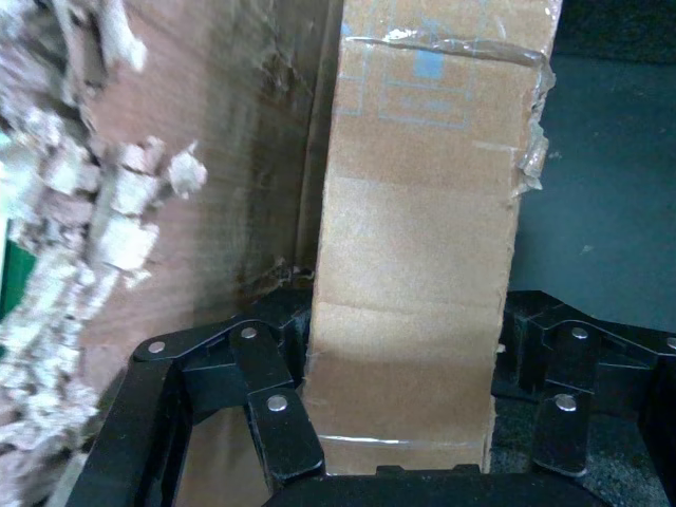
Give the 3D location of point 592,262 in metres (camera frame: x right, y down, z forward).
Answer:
(0.167, 0.006, 0.289)

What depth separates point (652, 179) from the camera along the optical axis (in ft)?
0.91

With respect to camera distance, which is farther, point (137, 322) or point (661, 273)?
point (661, 273)

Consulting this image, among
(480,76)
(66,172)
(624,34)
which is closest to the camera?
(66,172)

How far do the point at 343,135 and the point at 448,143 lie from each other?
27 mm

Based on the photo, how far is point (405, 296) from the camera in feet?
0.40

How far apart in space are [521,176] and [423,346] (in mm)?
52

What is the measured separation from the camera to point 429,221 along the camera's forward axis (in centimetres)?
11.9

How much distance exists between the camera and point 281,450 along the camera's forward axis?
81mm

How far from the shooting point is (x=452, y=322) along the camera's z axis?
0.397ft

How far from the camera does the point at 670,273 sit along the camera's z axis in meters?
0.28

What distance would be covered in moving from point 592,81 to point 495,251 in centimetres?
22.7

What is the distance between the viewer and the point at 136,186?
0.09 meters

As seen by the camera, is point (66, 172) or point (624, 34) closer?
point (66, 172)

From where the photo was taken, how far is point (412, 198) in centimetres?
11.9

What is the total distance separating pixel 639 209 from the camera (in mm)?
280

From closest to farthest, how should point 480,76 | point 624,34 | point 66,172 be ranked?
point 66,172
point 480,76
point 624,34

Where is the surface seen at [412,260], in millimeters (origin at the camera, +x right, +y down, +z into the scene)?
(20, 2, 120)

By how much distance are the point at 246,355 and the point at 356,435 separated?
0.134 feet

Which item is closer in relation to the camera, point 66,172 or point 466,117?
point 66,172

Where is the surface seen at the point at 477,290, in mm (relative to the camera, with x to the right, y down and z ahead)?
(37, 10, 120)

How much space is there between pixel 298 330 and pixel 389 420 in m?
0.04
